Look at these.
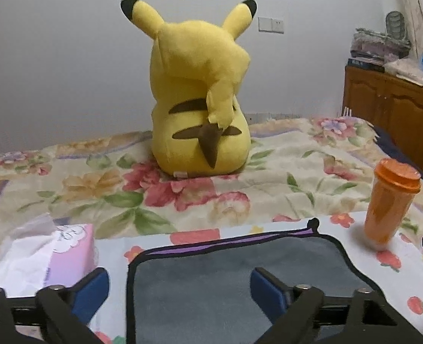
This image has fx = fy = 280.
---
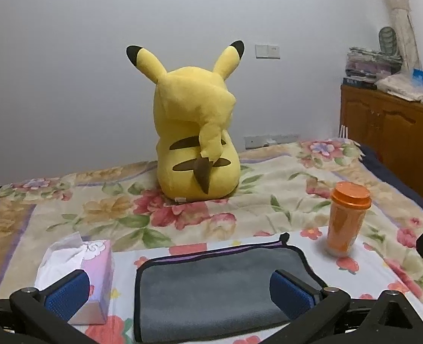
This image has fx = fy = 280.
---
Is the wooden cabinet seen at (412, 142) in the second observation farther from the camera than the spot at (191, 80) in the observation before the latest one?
Yes
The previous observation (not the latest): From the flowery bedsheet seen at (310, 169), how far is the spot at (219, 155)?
About 261 mm
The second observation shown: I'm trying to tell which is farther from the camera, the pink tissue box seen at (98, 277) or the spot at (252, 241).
The spot at (252, 241)
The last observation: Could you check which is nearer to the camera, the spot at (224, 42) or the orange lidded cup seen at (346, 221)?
The orange lidded cup seen at (346, 221)
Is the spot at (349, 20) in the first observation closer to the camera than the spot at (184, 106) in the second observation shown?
No
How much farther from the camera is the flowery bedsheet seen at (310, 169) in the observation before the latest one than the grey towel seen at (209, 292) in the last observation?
287 mm
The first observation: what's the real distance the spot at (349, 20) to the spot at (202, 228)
About 1897 mm
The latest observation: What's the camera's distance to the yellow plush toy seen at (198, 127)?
About 715 mm
